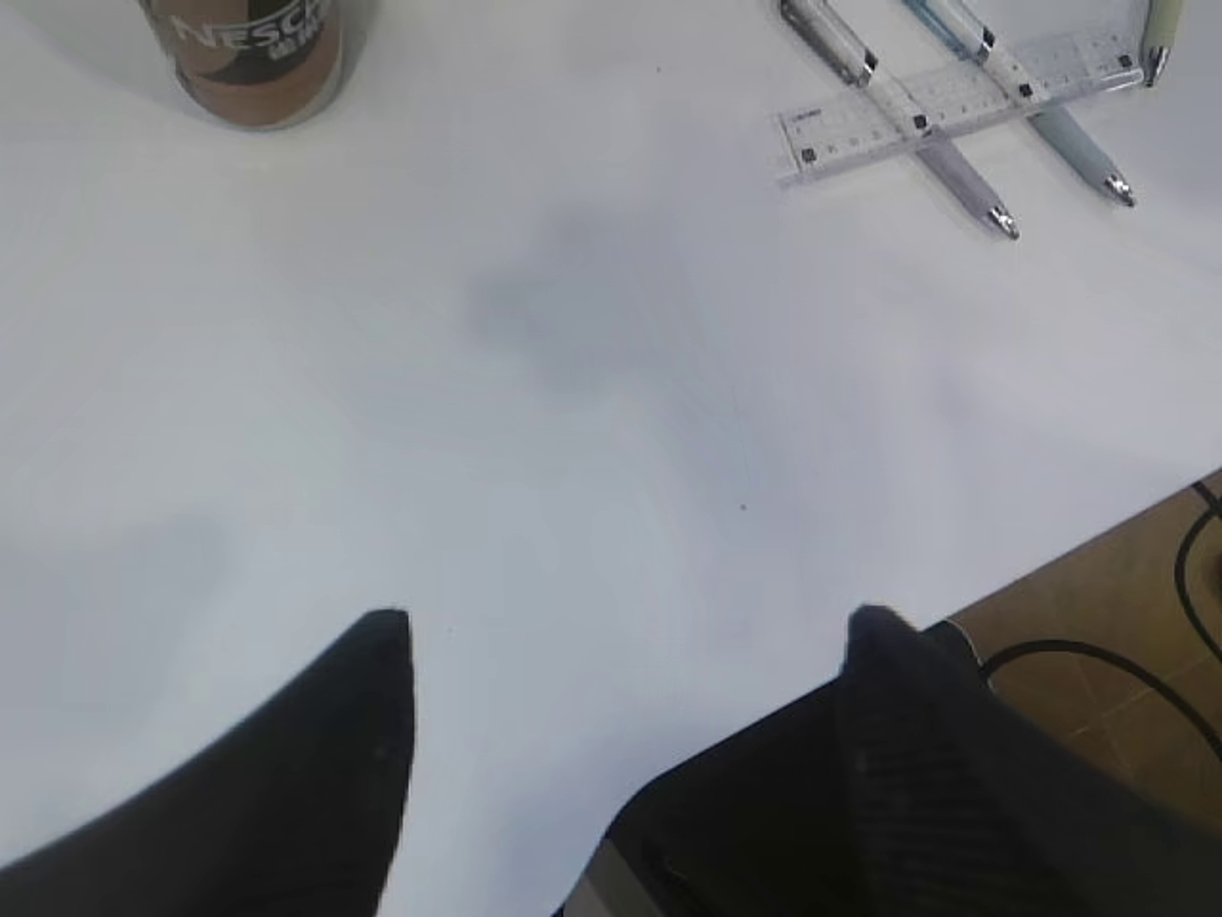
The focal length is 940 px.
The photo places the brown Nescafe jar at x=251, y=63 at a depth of 28.8 cm.
